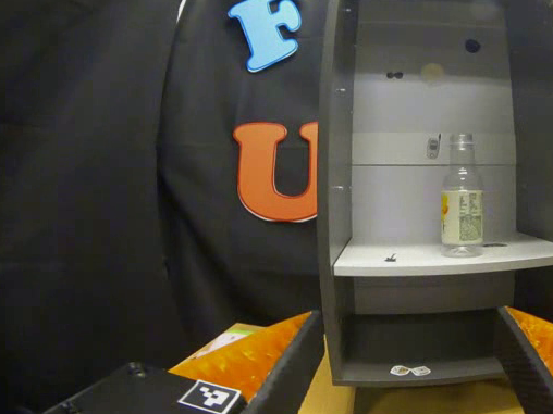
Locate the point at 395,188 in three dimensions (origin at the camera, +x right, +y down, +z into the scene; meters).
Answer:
(0.257, -0.044, 0.719)

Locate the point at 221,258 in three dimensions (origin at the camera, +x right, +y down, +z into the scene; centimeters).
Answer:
(-18.3, 18.2, 109.9)

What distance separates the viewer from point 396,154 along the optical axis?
710 millimetres

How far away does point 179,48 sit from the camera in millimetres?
1090

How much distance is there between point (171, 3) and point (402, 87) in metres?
0.92

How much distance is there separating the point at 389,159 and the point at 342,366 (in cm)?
49.0

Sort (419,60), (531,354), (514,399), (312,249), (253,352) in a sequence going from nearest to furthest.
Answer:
(531,354)
(253,352)
(514,399)
(419,60)
(312,249)

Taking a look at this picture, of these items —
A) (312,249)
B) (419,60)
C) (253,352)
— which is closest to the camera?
(253,352)

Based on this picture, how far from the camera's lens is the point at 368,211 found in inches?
29.31

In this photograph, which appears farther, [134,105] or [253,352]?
[134,105]

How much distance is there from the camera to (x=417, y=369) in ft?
1.56

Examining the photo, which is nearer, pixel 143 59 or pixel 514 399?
pixel 514 399

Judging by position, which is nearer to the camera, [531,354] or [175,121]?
[531,354]

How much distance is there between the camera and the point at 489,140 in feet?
2.09

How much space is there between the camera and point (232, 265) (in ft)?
3.57

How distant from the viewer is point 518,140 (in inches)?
23.43

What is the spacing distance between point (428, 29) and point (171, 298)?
118.7cm

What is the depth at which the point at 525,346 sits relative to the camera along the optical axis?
0.10 meters

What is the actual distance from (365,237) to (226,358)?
66.7cm

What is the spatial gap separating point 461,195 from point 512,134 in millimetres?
335

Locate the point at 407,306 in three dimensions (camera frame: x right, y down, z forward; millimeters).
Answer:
(274, 264, 719)

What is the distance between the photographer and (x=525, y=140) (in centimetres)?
55.6

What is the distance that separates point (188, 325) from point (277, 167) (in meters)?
0.71
